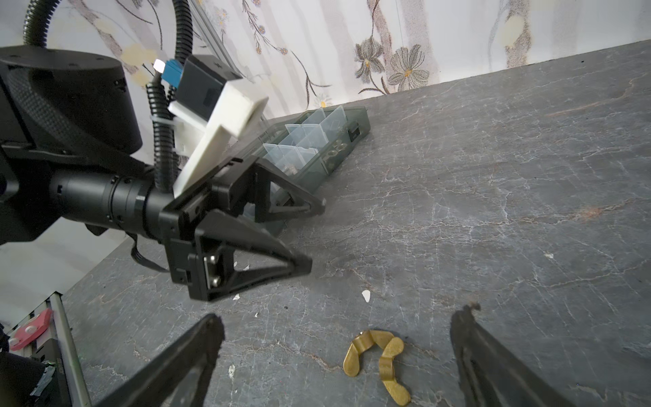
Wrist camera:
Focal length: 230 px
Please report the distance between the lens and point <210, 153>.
about 16.1 cm
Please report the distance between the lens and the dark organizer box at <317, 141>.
about 44.8 cm
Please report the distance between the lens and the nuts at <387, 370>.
about 17.7 cm
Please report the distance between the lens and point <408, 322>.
about 20.6 cm
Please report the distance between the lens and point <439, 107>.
about 45.0 cm
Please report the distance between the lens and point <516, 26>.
about 41.4 cm
